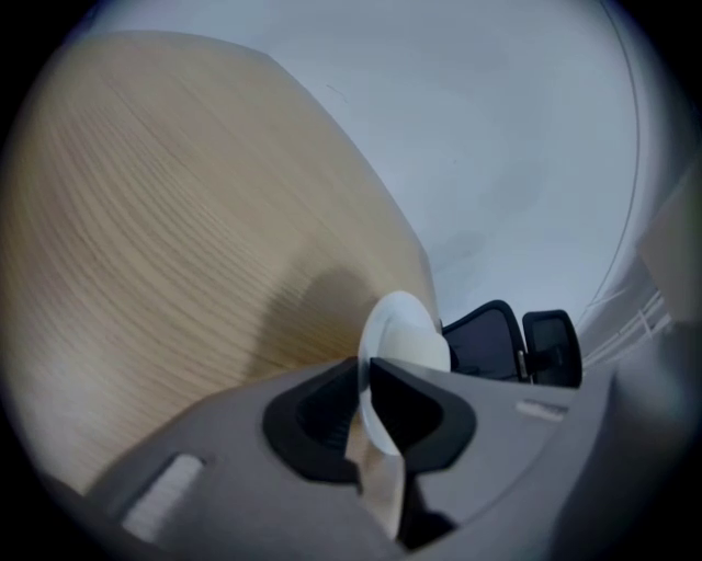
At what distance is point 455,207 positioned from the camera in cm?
53.0

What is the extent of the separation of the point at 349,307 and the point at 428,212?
54.8 centimetres

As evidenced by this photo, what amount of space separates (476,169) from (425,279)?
16.47 inches

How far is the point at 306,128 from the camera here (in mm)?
224

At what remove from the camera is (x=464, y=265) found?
2.381 feet

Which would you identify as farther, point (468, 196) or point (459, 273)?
point (459, 273)

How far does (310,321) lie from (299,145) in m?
0.24

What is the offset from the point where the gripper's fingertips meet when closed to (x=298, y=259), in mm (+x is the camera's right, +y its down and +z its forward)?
(-57, -71, 33)

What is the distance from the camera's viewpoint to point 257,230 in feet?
0.38

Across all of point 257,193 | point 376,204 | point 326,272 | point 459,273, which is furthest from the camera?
point 459,273

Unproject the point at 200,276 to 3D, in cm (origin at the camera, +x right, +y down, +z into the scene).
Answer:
(-8.8, -0.1, 7.5)

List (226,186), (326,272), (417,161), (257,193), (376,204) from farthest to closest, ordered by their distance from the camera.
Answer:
1. (417,161)
2. (376,204)
3. (326,272)
4. (257,193)
5. (226,186)

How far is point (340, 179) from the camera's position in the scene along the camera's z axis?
0.26m

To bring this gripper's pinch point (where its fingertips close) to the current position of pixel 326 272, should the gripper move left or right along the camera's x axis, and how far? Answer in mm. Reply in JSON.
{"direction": "left", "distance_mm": 36}

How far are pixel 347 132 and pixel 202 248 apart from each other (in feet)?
1.71

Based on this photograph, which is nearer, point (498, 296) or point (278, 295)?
point (278, 295)

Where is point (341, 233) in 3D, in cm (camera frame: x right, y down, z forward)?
(-1.6, -5.9, 20.9)

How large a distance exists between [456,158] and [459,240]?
0.34 metres

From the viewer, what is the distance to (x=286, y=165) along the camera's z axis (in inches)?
6.34

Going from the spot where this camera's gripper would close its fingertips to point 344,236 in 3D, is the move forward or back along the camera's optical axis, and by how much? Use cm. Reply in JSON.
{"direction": "forward", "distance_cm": 10.4}

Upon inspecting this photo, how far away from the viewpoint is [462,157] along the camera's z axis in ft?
1.31

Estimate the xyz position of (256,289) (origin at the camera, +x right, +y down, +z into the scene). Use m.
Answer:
(-0.067, 0.007, 0.103)

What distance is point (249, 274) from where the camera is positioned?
102 mm

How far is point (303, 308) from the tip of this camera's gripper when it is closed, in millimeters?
62

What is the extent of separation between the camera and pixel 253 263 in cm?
10.6

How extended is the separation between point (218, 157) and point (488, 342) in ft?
2.79

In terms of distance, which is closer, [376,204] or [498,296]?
[376,204]
